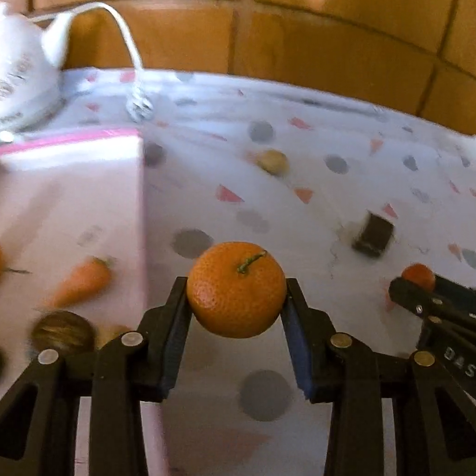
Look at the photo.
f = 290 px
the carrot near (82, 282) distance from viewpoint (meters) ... 0.154
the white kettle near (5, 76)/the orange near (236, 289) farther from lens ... white kettle
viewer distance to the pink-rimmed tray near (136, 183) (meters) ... 0.248
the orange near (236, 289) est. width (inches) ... 1.5
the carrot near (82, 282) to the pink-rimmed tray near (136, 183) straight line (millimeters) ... 116
